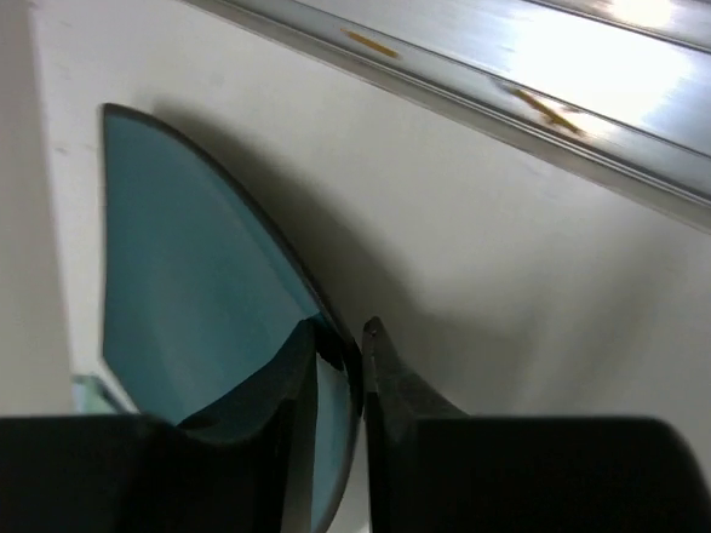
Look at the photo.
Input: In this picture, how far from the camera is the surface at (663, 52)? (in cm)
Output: about 10.4 centimetres
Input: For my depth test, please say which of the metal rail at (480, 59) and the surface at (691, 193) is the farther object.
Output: the metal rail at (480, 59)
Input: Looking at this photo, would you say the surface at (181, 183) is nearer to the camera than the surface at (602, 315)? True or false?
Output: false
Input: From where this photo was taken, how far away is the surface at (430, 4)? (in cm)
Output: about 13.4 centimetres
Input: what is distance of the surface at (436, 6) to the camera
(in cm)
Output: about 13.3 centimetres
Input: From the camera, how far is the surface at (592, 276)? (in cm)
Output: about 12.5 centimetres
